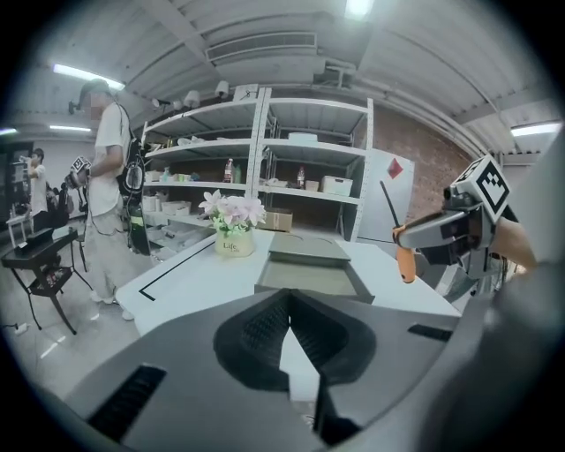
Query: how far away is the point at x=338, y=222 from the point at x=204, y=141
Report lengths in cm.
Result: 184.3 centimeters.
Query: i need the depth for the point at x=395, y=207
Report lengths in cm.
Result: 107.1 centimeters.
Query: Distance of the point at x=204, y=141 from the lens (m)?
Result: 1.141 meters.
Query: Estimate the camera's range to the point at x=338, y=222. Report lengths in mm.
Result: 1672 millimeters.
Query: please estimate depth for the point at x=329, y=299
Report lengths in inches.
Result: 3.2 inches.
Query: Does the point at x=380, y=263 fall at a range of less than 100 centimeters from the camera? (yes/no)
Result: Yes.
